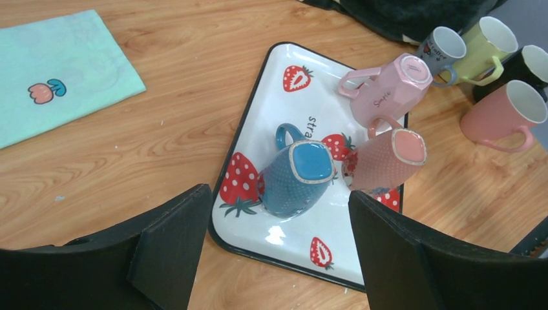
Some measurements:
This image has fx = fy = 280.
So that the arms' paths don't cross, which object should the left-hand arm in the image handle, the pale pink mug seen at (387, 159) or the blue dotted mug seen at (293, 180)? the blue dotted mug
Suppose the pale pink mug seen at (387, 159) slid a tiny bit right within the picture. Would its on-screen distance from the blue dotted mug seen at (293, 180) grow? yes
